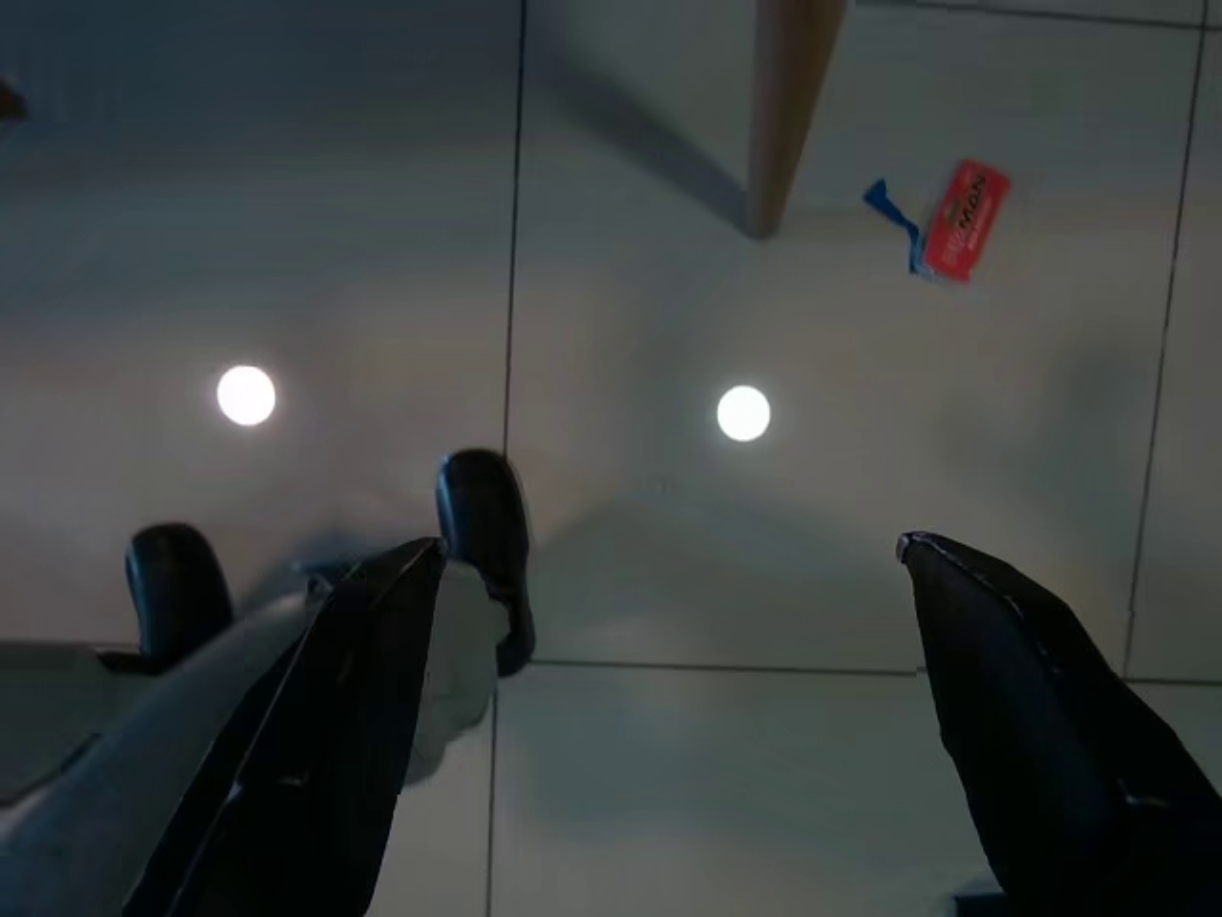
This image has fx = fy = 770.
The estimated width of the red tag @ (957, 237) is 46 mm.
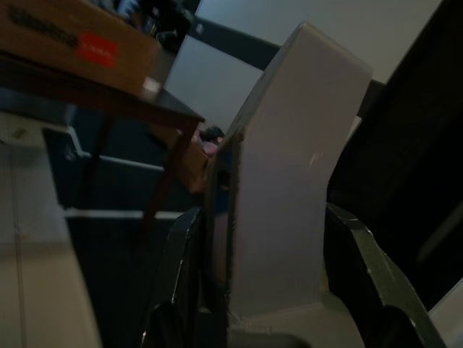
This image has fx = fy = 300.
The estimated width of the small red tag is 66 mm.
